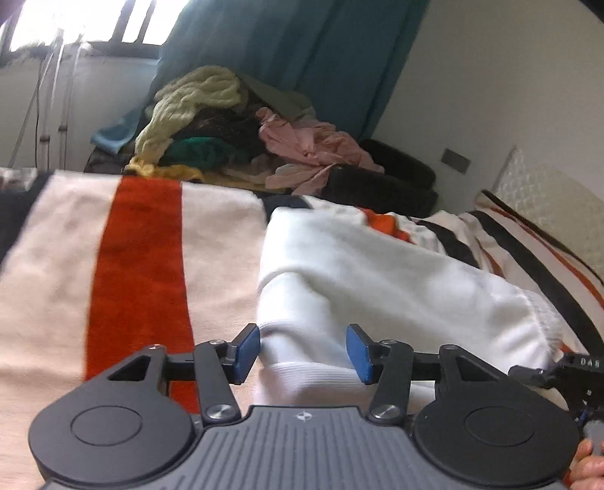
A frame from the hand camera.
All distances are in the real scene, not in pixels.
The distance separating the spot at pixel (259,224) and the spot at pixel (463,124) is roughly 1375 millimeters.
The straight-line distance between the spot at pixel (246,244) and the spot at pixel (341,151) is 937 millimeters.
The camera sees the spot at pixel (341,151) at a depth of 1110 millimeters.
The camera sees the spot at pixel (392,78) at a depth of 1465 millimeters.
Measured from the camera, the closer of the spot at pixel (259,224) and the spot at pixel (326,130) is the spot at pixel (259,224).
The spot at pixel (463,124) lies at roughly 1174 millimeters from the camera.
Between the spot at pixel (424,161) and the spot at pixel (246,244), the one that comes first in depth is the spot at pixel (246,244).
